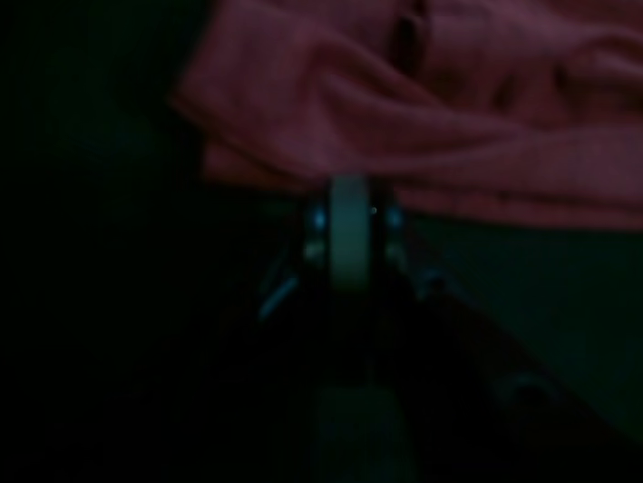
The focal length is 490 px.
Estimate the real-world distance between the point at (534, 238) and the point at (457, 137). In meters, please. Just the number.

0.041

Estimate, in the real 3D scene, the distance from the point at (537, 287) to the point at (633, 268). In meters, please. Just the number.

0.034

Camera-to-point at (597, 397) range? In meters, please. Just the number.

0.153

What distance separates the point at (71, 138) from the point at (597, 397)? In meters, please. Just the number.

0.170

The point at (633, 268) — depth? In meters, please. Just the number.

0.152

